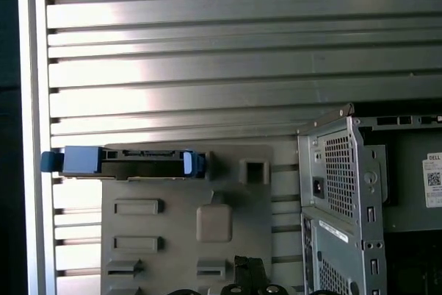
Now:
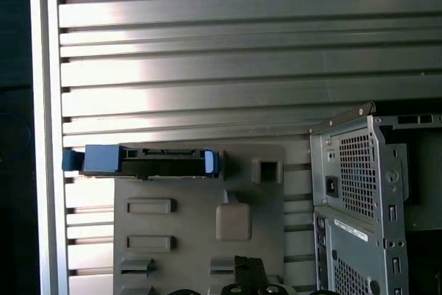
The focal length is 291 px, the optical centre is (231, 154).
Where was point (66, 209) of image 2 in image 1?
[54, 209]
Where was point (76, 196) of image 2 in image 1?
[65, 196]
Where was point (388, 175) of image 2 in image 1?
[366, 176]
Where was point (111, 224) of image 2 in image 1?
[99, 224]
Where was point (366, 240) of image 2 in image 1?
[346, 241]
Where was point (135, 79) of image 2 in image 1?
[126, 80]
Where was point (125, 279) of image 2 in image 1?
[112, 279]
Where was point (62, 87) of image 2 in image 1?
[50, 88]
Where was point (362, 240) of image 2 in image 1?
[343, 241]
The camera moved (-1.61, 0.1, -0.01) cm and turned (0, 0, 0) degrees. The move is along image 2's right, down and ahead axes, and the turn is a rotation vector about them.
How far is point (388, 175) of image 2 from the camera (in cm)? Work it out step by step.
Match in image 1: (366, 176)
Lens distortion: small
With the camera's turn undone = (366, 176) rotated by (0, 0, 0) degrees = (366, 176)
Disparity in x = 366 - 388 = -22 px
Pixels from centre = 366 - 231 = 135 px
Depth = (focal length · move right - pixels from centre · move ahead) / disparity = (291 · (-1.61) - 135 · (-0.01)) / (-22) = (-468.51 - (-1.35)) / (-22) = -467.16 / (-22) = 21.2 cm
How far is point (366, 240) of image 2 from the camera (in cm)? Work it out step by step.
Match in image 1: (346, 241)
Lens distortion: small
With the camera's turn undone = (346, 241) rotated by (0, 0, 0) degrees = (346, 241)
Disparity in x = 346 - 366 = -20 px
Pixels from centre = 346 - 231 = 115 px
Depth = (focal length · move right - pixels from centre · move ahead) / disparity = (291 · (-1.61) - 115 · (-0.01)) / (-20) = (-468.51 - (-1.15)) / (-20) = -467.36 / (-20) = 23.4 cm
